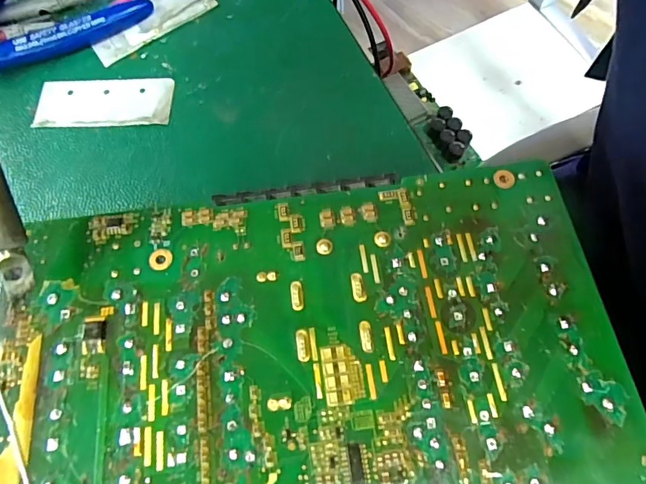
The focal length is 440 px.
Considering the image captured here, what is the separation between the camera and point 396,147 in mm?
204

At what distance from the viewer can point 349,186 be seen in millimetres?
157

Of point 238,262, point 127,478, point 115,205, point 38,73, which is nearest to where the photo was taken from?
point 127,478

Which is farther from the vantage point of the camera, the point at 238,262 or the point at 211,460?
the point at 238,262

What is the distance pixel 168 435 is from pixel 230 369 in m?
0.024

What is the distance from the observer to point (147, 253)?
0.146 metres

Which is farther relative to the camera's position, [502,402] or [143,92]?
[143,92]

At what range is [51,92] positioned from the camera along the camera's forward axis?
0.739 ft

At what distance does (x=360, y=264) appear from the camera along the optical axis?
14.4 cm

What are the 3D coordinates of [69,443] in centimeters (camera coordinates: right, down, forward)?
(-7.2, 5.7, 12.3)

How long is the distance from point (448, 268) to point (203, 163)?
0.126 metres

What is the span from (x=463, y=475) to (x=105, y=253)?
129 millimetres

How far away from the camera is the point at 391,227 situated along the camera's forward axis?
5.91 inches

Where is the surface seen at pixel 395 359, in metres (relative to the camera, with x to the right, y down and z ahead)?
(0.022, 0.036, 0.133)

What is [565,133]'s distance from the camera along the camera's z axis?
0.390 metres

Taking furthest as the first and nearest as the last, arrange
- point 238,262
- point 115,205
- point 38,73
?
point 38,73 → point 115,205 → point 238,262

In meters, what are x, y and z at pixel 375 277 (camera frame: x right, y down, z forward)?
(0.017, 0.012, 0.142)

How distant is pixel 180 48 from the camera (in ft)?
0.757

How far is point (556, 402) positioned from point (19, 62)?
281 mm

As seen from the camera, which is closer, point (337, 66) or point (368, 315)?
point (368, 315)

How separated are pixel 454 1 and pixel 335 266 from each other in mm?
1399

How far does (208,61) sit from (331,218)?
12.9 cm

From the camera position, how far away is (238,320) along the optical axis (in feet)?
0.451
